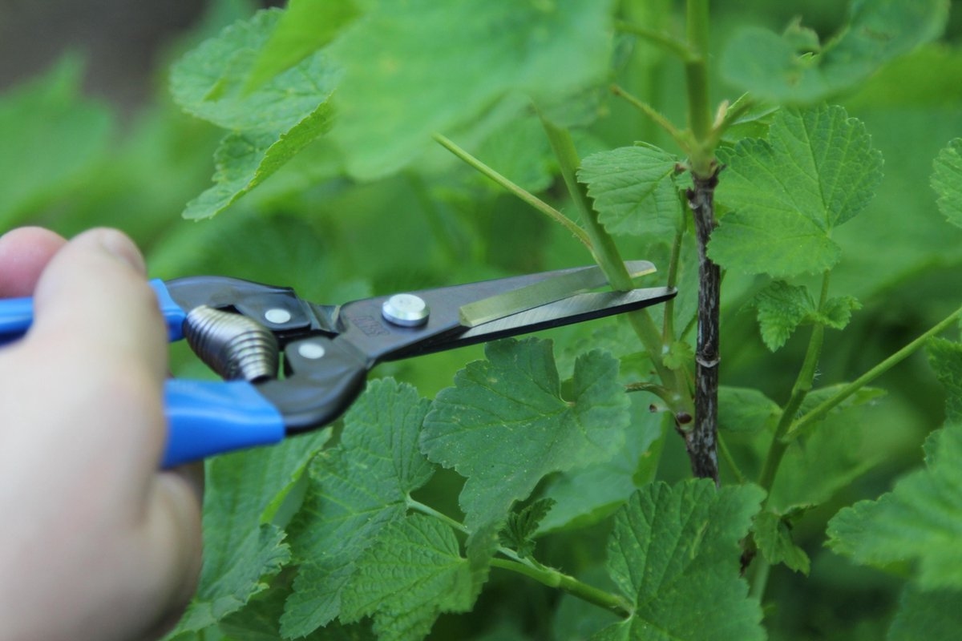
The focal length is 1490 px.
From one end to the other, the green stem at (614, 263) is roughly 7.4 cm.
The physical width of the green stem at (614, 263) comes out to 0.5 cm.
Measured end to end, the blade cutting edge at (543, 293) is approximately 4.6 cm.
